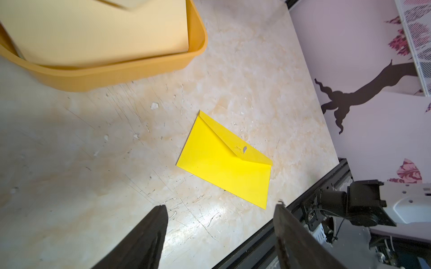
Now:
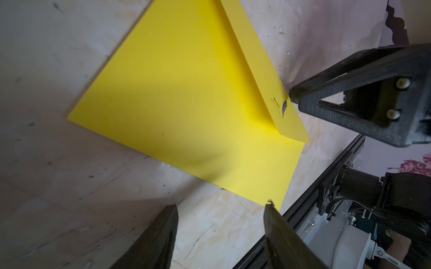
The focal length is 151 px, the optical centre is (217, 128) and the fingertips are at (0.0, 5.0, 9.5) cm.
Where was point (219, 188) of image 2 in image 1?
[222, 190]
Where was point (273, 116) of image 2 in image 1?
[237, 154]
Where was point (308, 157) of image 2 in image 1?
[278, 182]
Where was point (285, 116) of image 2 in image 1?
[245, 153]
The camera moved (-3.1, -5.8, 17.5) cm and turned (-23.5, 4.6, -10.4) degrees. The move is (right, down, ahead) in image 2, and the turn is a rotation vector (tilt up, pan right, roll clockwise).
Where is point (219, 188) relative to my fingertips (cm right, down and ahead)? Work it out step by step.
Same point in image 1: (222, 190)
Lens distortion: small
With the camera's turn undone = (222, 190) rotated by (23.5, -4.6, 10.4) degrees = (205, 124)
Parallax in y = 124 - 188 = -64 px
Pixels from centre = 124 - 128 = -4 px
Depth = (focal length * move down - pixels from centre * move ahead) / parallax = (151 * (-5.8) - (-4) * 17.5) / (-64) = (-875.8 - (-70)) / (-64) = -805.8 / (-64) = 12.6 cm
Right of the camera ≈ 0.2 cm
Down from the camera ≈ 4.7 cm
From the fingertips = (right, down, depth) - fingertips = (0.2, 4.7, 12.6) - (0.0, 5.0, 9.5) = (0.2, -0.3, 3.1) cm
Between the fingers? no
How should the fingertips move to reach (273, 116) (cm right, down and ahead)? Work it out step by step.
Same point in image 1: (237, 154)
Lens distortion: small
With the camera's turn undone = (237, 154) rotated by (23.5, -4.6, 10.4) degrees = (225, 94)
Parallax in x = 225 - 273 = -48 px
Pixels from centre = 225 - 217 = 8 px
Depth = (focal length * move right - pixels from centre * move ahead) / parallax = (151 * (-3.1) - 8 * 17.5) / (-48) = (-468.1 - 140) / (-48) = -608.1 / (-48) = 12.7 cm
Right of the camera = (x - centre x) * depth / focal length = (273 - 217) * 12.7 / 151 = 4.7 cm
Down from the camera = (y - centre y) * depth / focal length = (116 - 128) * 12.7 / 151 = -1.0 cm
From the fingertips = (right, down, depth) - fingertips = (4.7, -1.0, 12.7) - (0.0, 5.0, 9.5) = (4.7, -6.0, 3.2) cm
Between the fingers? no
